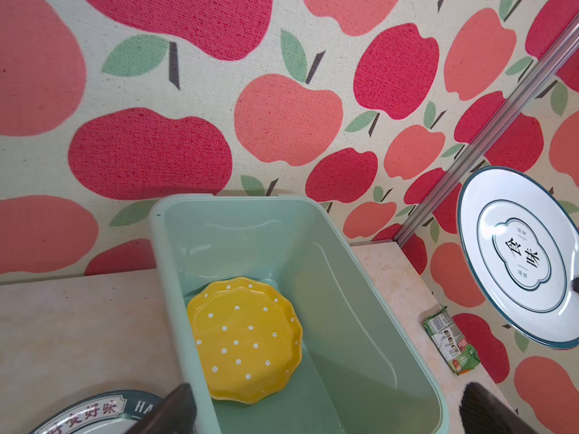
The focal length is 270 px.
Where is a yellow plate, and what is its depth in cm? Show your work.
Pixel: (247, 331)
Opposite edges: (232, 279), (265, 396)
Apparent span = √((265 - 232)² + (396 - 279)²) = 122 px
Actual span ≈ 18.9 cm
Depth = focal length · actual span / apparent span = 270 · 18.9 / 122 = 41.8 cm
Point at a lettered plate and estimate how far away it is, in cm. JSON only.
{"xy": [521, 240], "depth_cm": 29.4}
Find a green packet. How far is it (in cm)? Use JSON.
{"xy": [456, 350], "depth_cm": 67.0}
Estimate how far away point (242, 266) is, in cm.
48.1
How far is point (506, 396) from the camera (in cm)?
72.3
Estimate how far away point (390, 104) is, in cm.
50.8
